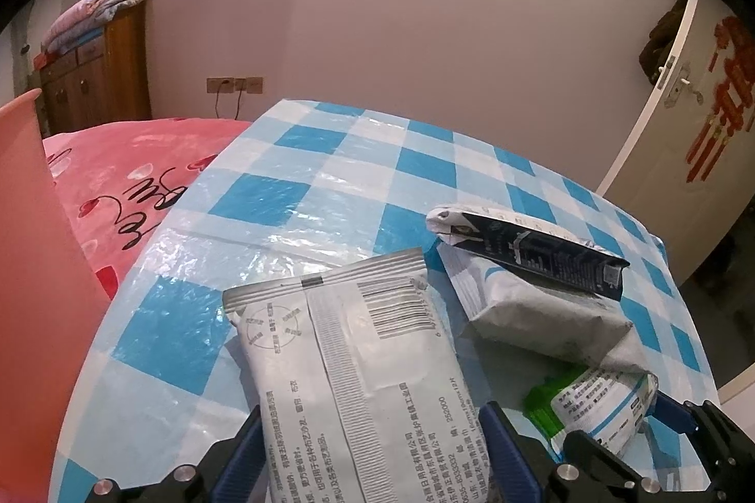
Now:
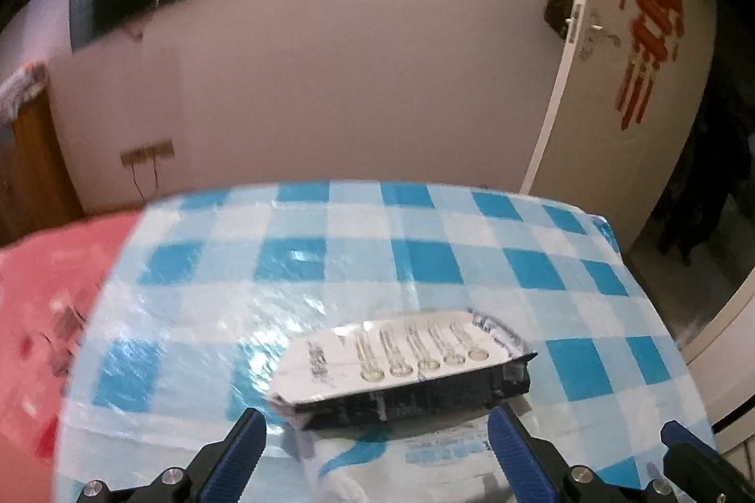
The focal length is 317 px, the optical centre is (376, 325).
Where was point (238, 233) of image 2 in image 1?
[377, 137]
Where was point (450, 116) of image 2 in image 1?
[534, 125]
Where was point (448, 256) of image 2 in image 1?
[548, 210]
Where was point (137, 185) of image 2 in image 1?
[217, 111]
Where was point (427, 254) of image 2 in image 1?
[533, 202]
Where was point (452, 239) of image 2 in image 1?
[550, 200]
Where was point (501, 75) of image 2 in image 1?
[589, 101]
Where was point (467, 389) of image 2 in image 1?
[580, 277]
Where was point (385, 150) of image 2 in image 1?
hidden
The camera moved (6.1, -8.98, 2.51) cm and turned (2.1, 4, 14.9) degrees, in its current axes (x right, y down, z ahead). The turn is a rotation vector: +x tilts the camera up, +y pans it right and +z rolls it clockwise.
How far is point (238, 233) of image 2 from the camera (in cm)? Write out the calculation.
Same point in image 1: (377, 137)
Lens distortion: too large to triangulate
Depth ~ 26.4 cm
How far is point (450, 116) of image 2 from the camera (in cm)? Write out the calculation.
Same point in image 1: (534, 125)
Lens distortion: too large to triangulate
Depth ~ 107.4 cm
